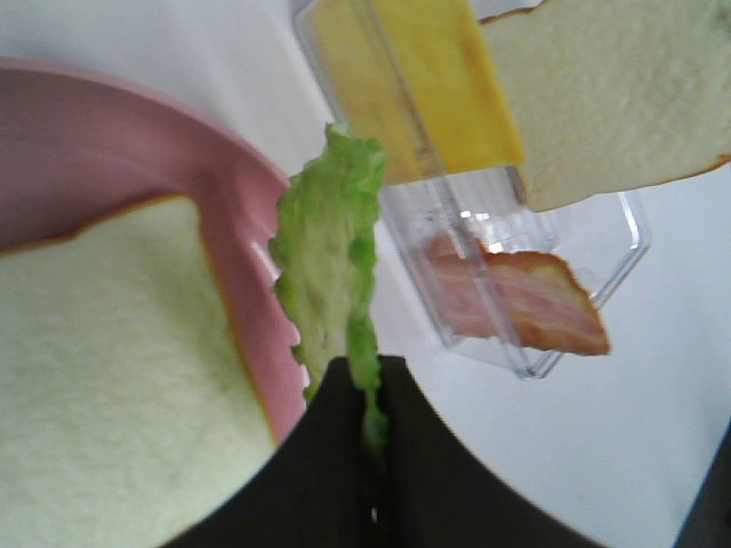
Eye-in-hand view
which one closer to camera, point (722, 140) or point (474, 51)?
Point (474, 51).
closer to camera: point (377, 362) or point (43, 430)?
Point (377, 362).
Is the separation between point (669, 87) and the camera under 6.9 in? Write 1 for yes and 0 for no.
0
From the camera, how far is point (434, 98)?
About 8.0 in.
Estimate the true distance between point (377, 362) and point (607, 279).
About 8.9 in.
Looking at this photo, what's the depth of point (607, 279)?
About 11.7 in.
